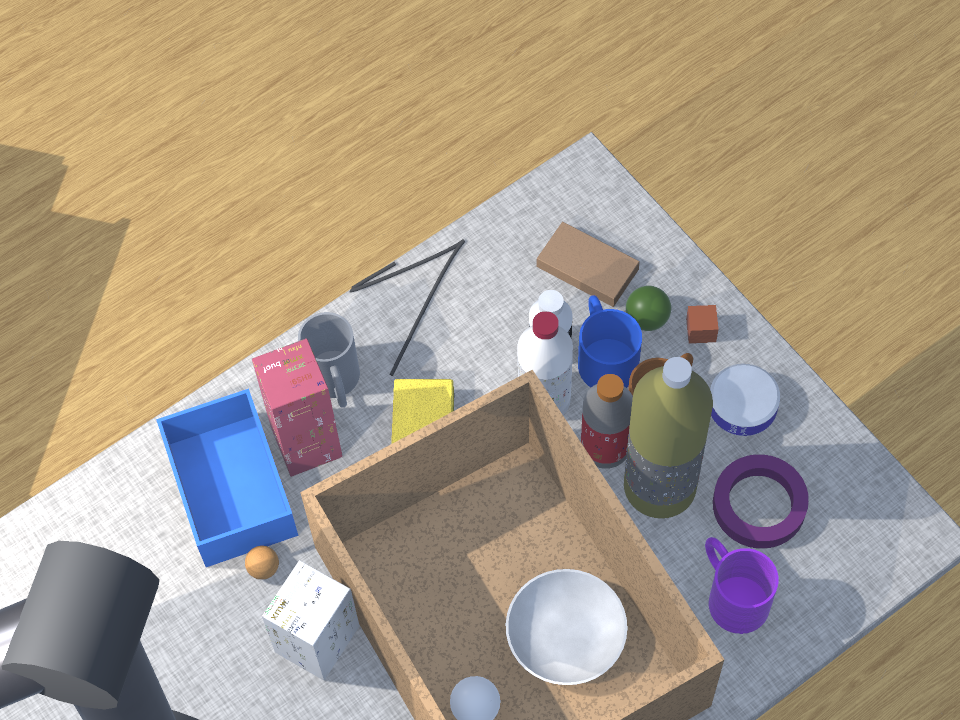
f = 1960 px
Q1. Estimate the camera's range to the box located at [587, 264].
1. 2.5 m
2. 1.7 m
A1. 1

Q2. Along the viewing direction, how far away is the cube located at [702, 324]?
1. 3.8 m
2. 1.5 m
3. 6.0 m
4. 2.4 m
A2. 4

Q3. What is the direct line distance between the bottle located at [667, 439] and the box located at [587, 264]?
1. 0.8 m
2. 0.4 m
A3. 2

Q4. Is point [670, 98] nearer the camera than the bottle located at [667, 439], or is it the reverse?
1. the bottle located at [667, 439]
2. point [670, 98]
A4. 1

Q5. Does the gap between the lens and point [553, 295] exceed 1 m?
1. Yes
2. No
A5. 1

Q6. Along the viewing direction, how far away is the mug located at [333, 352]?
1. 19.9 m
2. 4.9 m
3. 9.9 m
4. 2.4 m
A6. 4

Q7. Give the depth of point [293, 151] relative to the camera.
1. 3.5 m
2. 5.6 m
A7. 1

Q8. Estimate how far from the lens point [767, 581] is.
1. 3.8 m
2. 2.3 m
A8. 2

